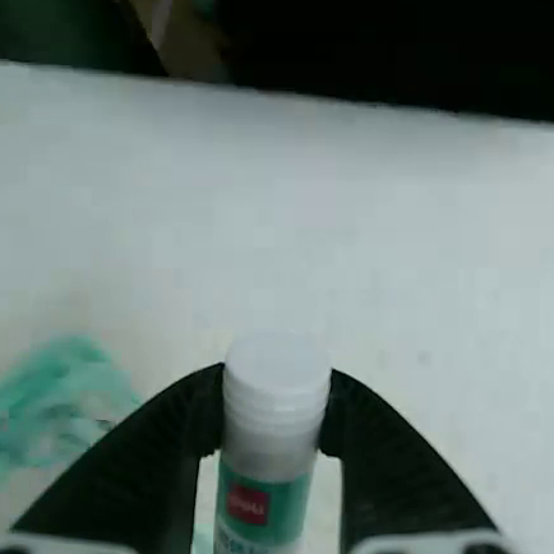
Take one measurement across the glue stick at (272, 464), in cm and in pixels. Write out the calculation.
True size ≈ 2.2 cm
Endpoints: (219, 462), (312, 467)
Apparent size = sqrt((312 - 219)^2 + (467 - 462)^2) = 93 px
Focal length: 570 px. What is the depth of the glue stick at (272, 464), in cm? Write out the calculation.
Depth = focal length * true size / apparent size = 570 * 2.2 / 93 = 13.5 cm
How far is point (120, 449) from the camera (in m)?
0.103
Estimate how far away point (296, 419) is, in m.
0.122
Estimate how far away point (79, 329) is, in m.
0.419
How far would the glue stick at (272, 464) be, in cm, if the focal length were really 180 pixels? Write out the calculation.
Depth = focal length * true size / apparent size = 180 * 2.2 / 93 = 4.3 cm
